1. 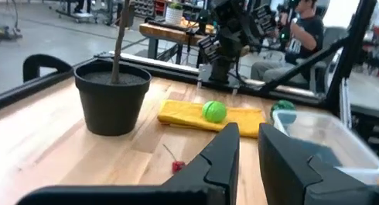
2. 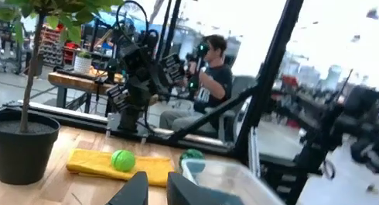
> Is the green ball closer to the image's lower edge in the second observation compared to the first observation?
yes
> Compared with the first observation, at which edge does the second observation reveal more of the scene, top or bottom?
top
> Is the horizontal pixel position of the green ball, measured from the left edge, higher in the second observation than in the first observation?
no
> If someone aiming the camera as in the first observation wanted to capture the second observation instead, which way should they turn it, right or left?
right
